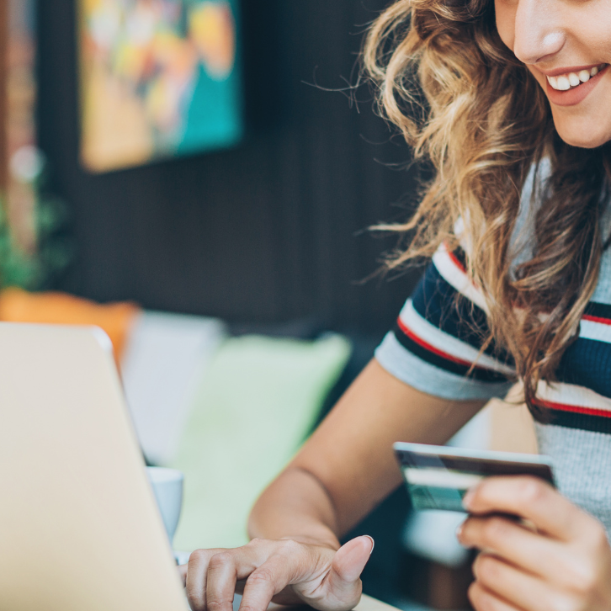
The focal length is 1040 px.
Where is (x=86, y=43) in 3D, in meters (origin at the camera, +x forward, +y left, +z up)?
(3.94, 0.83, 0.99)

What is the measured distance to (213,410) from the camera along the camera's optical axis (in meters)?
2.30

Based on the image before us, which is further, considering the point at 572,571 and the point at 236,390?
the point at 236,390

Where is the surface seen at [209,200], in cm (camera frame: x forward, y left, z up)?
(320, 29, 32)

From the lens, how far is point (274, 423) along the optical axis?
83.4 inches

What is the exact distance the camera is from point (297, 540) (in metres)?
0.86

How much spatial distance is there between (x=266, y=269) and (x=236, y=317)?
0.27 meters

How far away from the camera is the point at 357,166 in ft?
7.91

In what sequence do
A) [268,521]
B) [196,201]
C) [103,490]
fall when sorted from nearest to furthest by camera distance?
[103,490], [268,521], [196,201]

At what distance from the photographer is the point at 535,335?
3.67ft

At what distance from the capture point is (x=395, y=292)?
227 centimetres

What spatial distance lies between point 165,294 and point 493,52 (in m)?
2.55

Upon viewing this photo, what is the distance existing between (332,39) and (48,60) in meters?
2.54

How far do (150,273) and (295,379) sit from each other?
1.68 metres

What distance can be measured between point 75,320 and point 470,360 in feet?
8.33

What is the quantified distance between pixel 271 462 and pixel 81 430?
153cm

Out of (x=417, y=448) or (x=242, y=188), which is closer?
(x=417, y=448)

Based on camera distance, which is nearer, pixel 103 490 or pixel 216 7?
pixel 103 490

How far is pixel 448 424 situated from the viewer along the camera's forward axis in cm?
125

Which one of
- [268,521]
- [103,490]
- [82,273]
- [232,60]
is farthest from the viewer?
[82,273]

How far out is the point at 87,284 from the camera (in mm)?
4300

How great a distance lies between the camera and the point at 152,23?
10.7 ft

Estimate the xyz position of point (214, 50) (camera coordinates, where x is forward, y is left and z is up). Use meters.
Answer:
(2.85, 0.25, 0.70)
